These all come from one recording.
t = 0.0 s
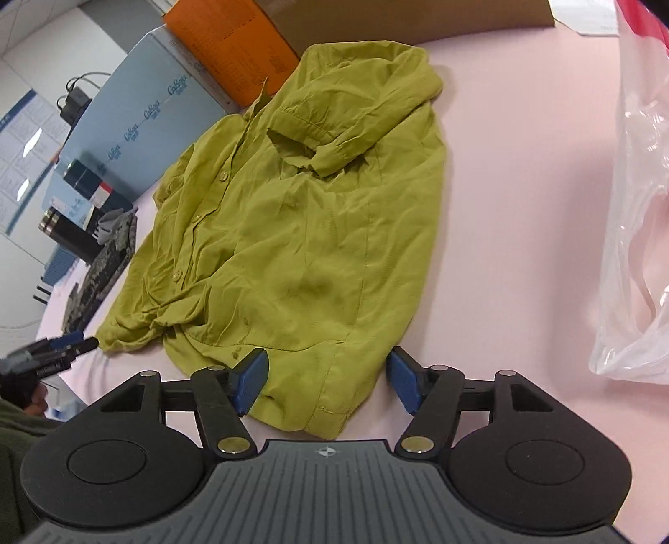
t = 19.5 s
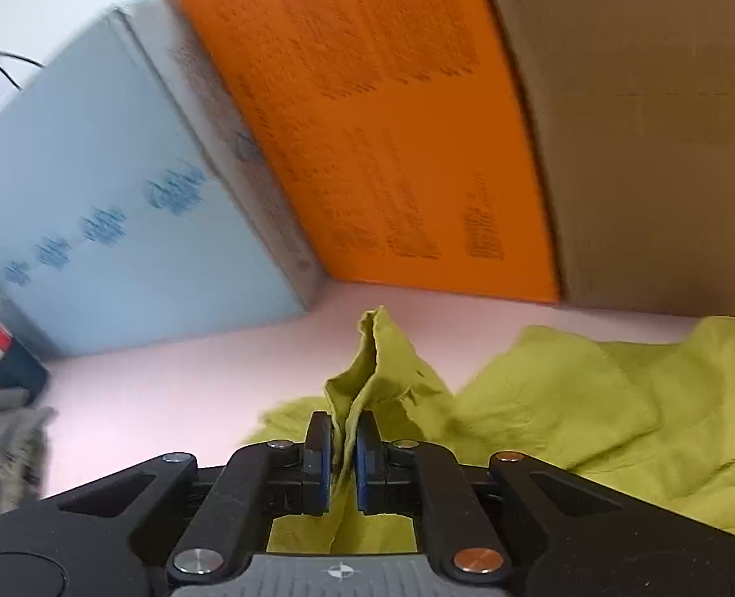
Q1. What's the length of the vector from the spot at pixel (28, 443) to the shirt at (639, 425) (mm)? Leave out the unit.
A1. 525

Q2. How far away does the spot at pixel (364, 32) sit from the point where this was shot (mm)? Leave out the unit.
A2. 220

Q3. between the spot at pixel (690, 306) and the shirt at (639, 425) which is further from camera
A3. spot at pixel (690, 306)

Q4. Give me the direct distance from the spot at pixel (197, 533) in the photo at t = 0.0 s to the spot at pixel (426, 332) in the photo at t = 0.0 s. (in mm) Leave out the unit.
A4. 164

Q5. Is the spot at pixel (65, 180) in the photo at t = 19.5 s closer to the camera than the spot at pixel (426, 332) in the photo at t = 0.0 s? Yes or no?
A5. no

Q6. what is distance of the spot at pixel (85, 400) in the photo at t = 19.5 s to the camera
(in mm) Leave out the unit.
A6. 435

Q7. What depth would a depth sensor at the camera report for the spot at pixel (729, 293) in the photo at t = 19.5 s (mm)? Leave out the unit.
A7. 212

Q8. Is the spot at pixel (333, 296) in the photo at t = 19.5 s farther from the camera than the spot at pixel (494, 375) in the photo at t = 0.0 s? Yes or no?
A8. yes

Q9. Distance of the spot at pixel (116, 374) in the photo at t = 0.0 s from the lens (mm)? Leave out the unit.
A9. 345

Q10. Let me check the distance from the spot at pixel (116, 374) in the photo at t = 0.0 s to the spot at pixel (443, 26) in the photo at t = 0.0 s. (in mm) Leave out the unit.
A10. 673

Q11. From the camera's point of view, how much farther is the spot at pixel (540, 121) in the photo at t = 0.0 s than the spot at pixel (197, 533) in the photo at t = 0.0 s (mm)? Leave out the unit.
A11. 168

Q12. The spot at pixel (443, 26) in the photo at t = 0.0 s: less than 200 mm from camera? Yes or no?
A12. no

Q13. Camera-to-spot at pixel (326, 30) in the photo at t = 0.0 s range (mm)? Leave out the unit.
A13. 379

